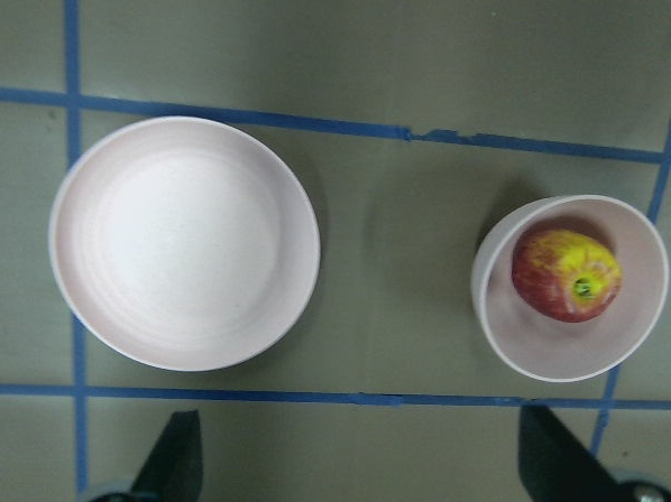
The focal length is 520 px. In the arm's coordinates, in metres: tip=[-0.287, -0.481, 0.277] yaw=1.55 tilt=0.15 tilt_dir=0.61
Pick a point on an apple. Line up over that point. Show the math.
Apple: pixel (564, 272)
Spot straight below the gripper: (301, 235)
Offset right in the image ~ 0.197 m
Offset up in the image ~ -0.026 m
Image right, in the arm's axes = (cos(yaw), sin(yaw)) = (cos(1.55), sin(1.55)) = (0.021, 1.000)
Image up, in the arm's axes = (-sin(yaw), cos(yaw)) = (-1.000, 0.021)
Move = offset right * image right + offset up * image up = 0.197 * (0.021, 1.000) + (-0.026) * (-1.000, 0.021) = (0.030, 0.196) m
Goal = tip + move = (-0.287, -0.481) + (0.030, 0.196) = (-0.257, -0.285) m
Length of the move = sqrt(0.030**2 + 0.196**2) = 0.198 m
Lined up before moving (within 0.02 m)? 0.198 >= 0.02, so no
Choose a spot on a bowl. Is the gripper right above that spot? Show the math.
Bowl: pixel (550, 350)
Spot straight below the gripper: (301, 235)
Offset right in the image ~ 0.211 m
Offset up in the image ~ -0.106 m
Image right, in the arm's axes = (cos(yaw), sin(yaw)) = (cos(1.55), sin(1.55)) = (0.021, 1.000)
Image up, in the arm's axes = (-sin(yaw), cos(yaw)) = (-1.000, 0.021)
Move = offset right * image right + offset up * image up = 0.211 * (0.021, 1.000) + (-0.106) * (-1.000, 0.021) = (0.110, 0.209) m
Goal = tip + move = (-0.287, -0.481) + (0.110, 0.209) = (-0.177, -0.272) m
Length of the move = sqrt(0.110**2 + 0.209**2) = 0.236 m
Lined up (within 0.02 m)? 0.236 >= 0.02, so no
